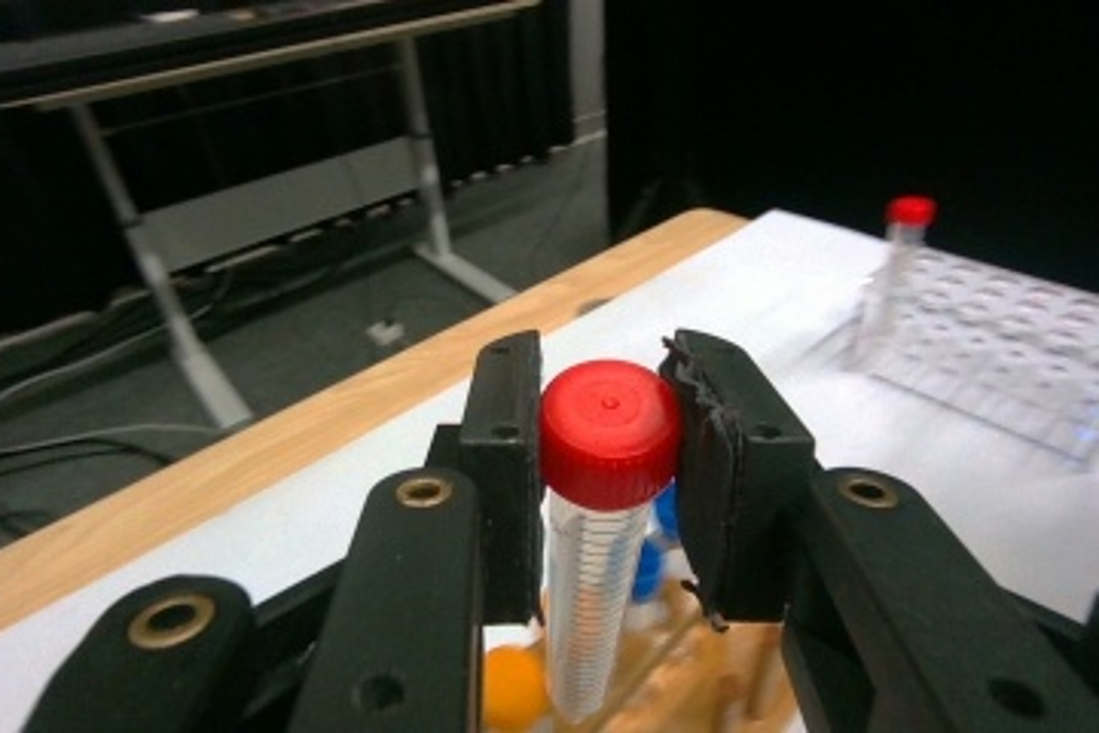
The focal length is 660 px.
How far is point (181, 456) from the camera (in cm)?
140.6
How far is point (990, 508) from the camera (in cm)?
36.9
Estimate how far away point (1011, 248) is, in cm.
95.0
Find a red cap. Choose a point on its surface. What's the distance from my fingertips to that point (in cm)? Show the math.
Where the fingertips would meet: at (604, 406), depth ≈ 11.2 cm
Red cap: at (609, 410), depth ≈ 9.5 cm
Forward = object depth - fingertip depth = 9.5 - 11.2 = -1.7 cm
Right of the fingertips ≈ -0.1 cm
Down from the fingertips ≈ 0.0 cm
Total distance = √(forward² + right² + down²) = √((-1.7)² + (-0.1)² + 0.0²) = 1.7 cm
